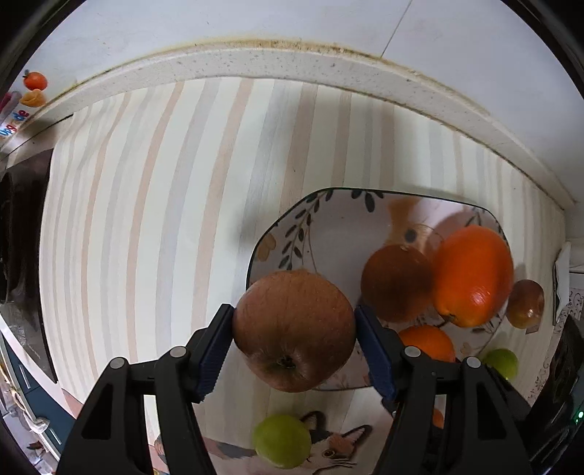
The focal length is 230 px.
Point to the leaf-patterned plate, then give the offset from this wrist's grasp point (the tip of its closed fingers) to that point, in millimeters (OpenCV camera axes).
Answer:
[328, 219], offset (27, -56, 36)

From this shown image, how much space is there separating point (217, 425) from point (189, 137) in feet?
0.98

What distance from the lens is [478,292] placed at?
114 millimetres

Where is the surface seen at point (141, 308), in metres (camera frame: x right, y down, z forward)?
(-0.147, 0.059, 0.175)

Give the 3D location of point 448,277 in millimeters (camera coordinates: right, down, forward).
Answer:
(110, 21, 130)

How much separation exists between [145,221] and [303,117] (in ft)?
0.58

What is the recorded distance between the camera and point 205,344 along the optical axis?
7.7 centimetres

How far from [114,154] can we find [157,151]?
0.07 meters

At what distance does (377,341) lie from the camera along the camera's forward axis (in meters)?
0.08

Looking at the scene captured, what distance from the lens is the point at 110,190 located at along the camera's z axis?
0.17m

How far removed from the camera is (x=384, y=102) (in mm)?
183

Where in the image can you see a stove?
[22,226]

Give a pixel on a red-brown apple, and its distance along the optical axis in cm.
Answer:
[294, 329], 8.4 cm

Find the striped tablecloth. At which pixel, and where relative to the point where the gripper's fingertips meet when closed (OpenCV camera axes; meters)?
[164, 219], offset (-0.116, -0.060, 0.046)

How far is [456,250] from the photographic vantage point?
0.13 meters

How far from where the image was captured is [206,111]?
0.582ft

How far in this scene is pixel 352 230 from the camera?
0.17 metres

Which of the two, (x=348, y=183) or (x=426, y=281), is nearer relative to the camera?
(x=426, y=281)

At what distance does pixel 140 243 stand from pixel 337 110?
0.737 feet

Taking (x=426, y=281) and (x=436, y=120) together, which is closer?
(x=426, y=281)
